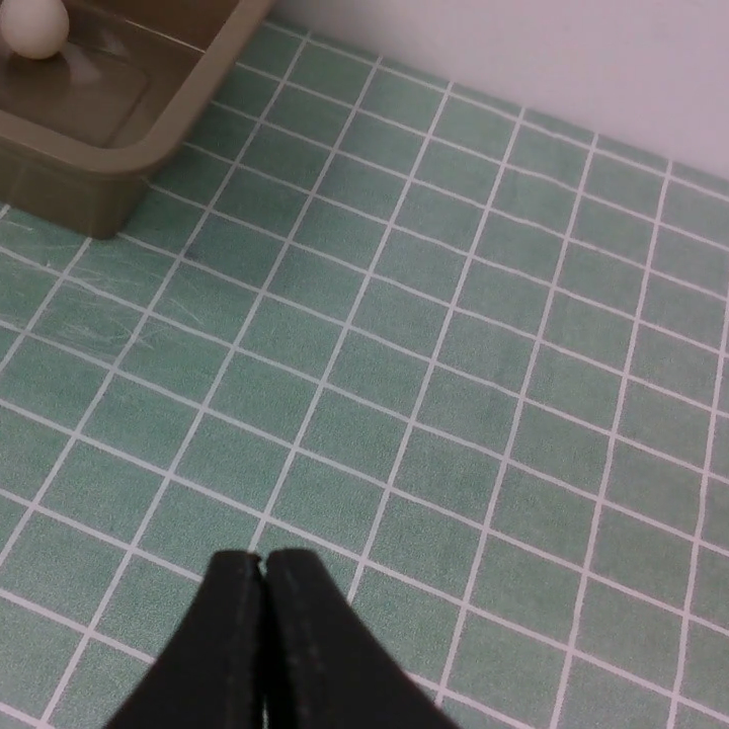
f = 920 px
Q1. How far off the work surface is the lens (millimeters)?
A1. 384 mm

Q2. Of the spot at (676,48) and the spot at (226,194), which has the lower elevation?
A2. the spot at (226,194)

